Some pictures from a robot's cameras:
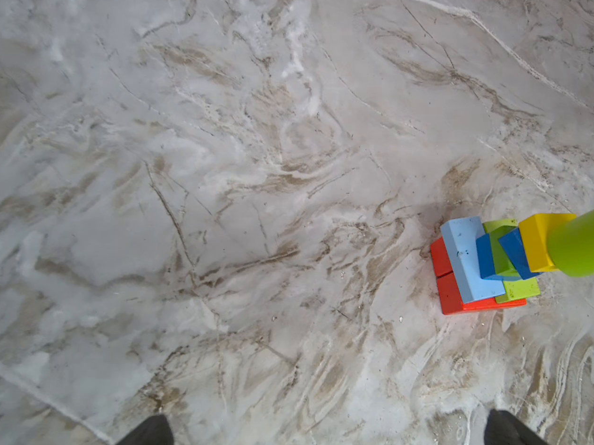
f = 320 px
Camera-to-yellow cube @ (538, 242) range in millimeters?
172 mm

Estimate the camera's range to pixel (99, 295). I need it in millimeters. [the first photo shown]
238 mm

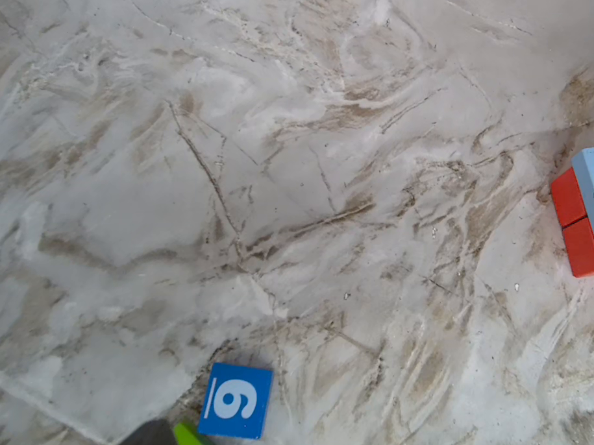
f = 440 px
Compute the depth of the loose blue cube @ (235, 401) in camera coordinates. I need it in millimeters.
232 mm

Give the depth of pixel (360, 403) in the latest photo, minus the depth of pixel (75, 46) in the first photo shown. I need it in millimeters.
-68 mm

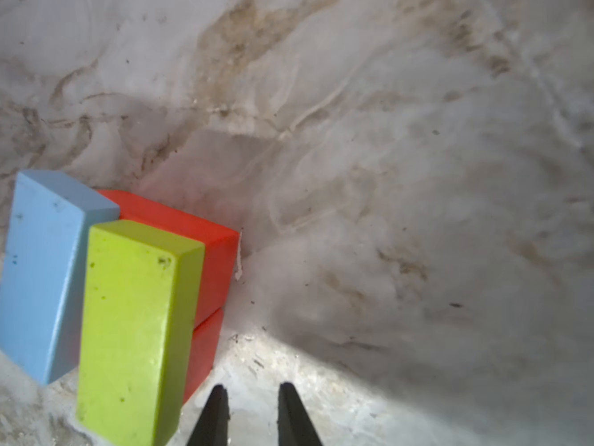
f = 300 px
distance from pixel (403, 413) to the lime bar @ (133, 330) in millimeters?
93 mm

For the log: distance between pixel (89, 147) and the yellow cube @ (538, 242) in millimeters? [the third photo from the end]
327 mm

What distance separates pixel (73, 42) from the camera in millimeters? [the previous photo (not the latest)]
309 mm

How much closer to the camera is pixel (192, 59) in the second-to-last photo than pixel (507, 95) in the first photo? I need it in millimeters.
55 mm

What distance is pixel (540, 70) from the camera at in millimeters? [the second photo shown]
286 mm

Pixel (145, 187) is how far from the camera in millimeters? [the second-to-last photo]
281 mm

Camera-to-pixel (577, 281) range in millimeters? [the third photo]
94 mm

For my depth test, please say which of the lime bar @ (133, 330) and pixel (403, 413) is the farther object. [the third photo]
pixel (403, 413)

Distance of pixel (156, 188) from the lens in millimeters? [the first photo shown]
270 mm

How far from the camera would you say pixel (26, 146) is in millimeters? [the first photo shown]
272 mm

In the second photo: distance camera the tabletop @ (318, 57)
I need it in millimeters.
298 mm

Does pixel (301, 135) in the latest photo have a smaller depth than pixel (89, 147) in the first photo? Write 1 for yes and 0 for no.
1

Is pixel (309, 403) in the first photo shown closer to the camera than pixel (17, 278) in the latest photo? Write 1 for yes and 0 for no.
0

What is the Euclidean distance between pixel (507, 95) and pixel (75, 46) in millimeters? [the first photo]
433 mm

